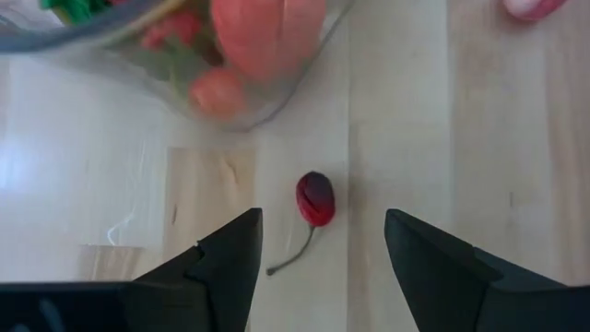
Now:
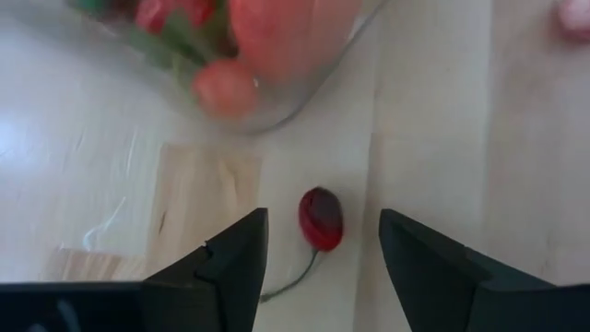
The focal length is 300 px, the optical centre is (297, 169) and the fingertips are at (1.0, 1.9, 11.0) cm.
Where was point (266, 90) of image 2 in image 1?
[253, 91]
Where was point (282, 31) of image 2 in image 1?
[260, 40]
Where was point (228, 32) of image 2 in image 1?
[215, 44]
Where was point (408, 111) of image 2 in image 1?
[380, 98]
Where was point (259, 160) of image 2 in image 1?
[253, 154]
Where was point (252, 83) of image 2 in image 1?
[239, 86]
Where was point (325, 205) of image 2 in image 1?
[318, 187]
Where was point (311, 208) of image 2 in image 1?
[306, 190]
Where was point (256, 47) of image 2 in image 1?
[240, 55]
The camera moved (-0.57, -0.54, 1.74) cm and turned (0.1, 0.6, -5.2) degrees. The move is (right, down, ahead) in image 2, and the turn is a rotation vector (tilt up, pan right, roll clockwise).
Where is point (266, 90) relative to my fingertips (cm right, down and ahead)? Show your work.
In image 1: (253, 91)
Lens distortion: small
With the camera's turn undone = (253, 91) rotated by (-0.1, -0.6, 5.2) degrees = (257, 88)
Shift in x = 257 - 266 = -9 px, too small to triangulate
Estimated depth ~ 11.0 cm
Right of the camera = (x - centre x) * depth / focal length = (266 - 297) * 11.0 / 300 = -1.1 cm
Down from the camera = (y - centre y) * depth / focal length = (90 - 169) * 11.0 / 300 = -2.9 cm
From the fingertips = (right, down, depth) - fingertips = (-1.1, -2.9, 11.0) - (1.0, 1.9, 11.0) = (-2.1, -4.8, 0.0) cm
Is that point where the fingertips would close? no
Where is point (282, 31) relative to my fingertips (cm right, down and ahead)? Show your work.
In image 1: (260, 40)
Lens distortion: small
With the camera's turn undone = (260, 40) rotated by (-0.1, -0.6, 5.2) degrees = (269, 38)
Shift in x = 269 - 282 = -13 px
Pixels from centre = 269 - 297 = -28 px
Depth = (focal length * move right - pixels from centre * move ahead) / shift = (300 * (-0.57) - (-28) * 1.74) / (-13) = (-171 - (-48.72)) / (-13) = -122.28 / (-13) = 9.4 cm
Right of the camera = (x - centre x) * depth / focal length = (282 - 297) * 9.4 / 300 = -0.5 cm
Down from the camera = (y - centre y) * depth / focal length = (31 - 169) * 9.4 / 300 = -4.3 cm
From the fingertips = (right, down, depth) - fingertips = (-0.5, -4.3, 9.4) - (1.0, 1.9, 11.0) = (-1.5, -6.2, -1.6) cm
Is that point where the fingertips would close? no
